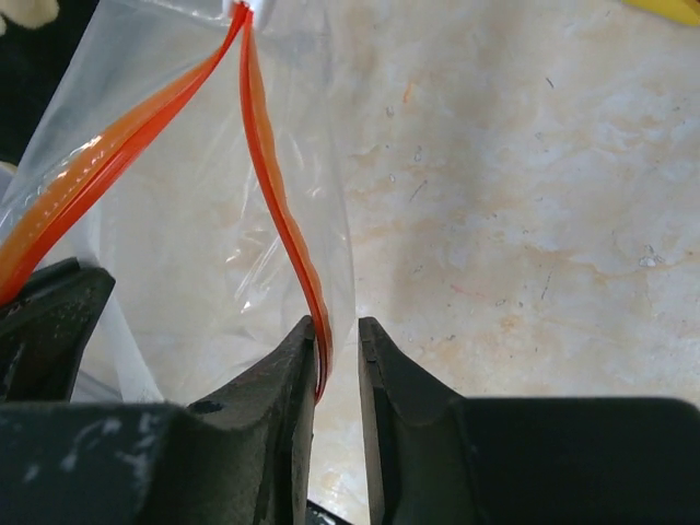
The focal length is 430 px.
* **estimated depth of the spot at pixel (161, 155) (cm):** 43.2
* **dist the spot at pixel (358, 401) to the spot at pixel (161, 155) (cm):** 30.9
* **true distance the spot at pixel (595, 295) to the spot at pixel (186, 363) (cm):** 38.1
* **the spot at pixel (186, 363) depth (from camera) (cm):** 44.7
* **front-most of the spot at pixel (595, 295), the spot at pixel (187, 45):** spot at pixel (595, 295)
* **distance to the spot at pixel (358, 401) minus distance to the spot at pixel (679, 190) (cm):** 11.7
